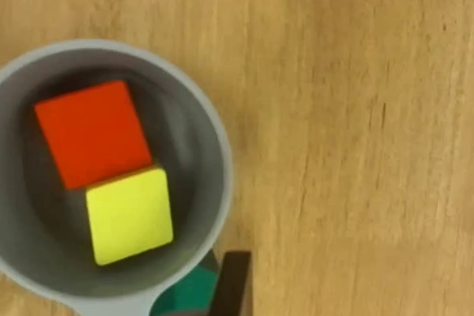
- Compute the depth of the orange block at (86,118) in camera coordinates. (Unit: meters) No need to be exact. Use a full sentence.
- The camera sees the orange block at (86,118) at a depth of 0.21 meters.
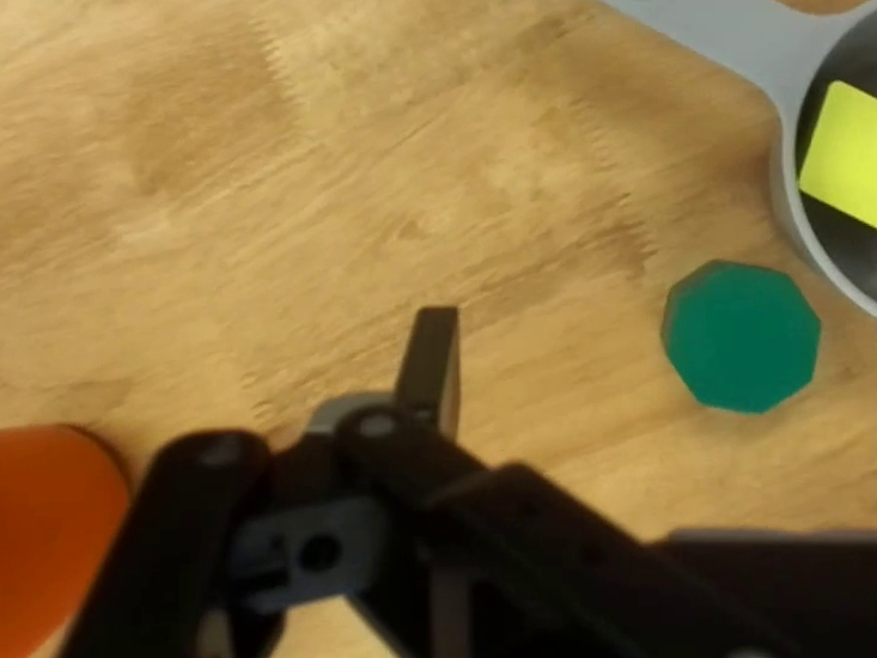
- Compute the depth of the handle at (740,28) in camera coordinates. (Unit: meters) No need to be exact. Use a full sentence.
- The camera sees the handle at (740,28) at a depth of 0.21 meters.
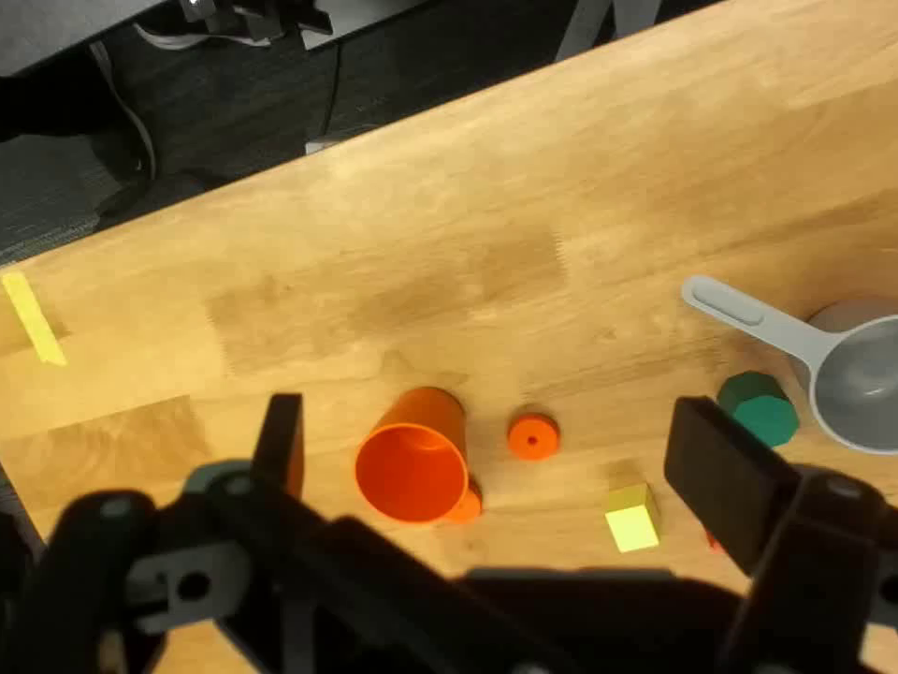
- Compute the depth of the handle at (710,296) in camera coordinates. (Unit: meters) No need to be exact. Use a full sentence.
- The camera sees the handle at (710,296) at a depth of 0.40 meters.
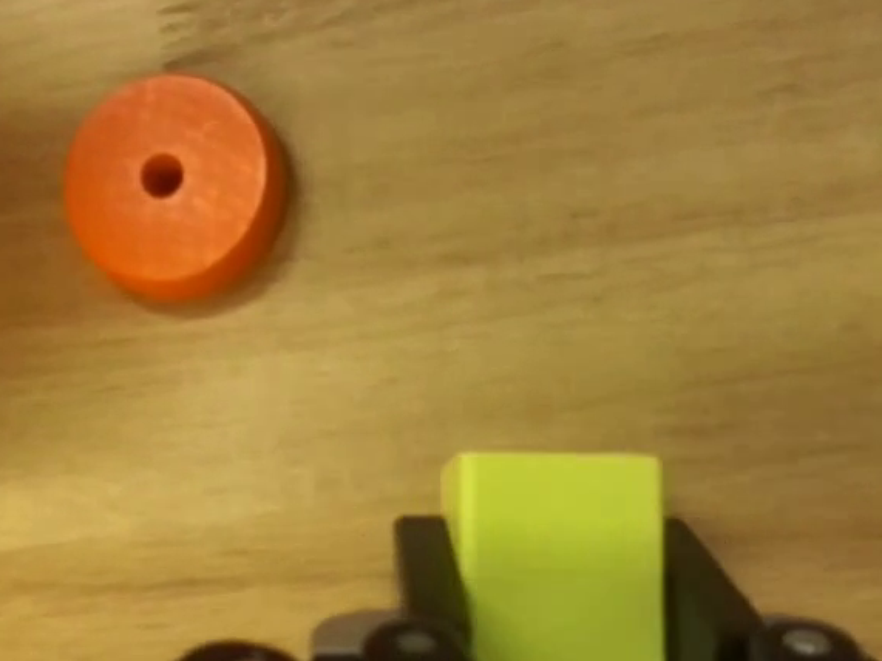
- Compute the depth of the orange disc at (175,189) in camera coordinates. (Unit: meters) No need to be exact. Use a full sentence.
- The camera sees the orange disc at (175,189) at a depth of 0.19 meters.
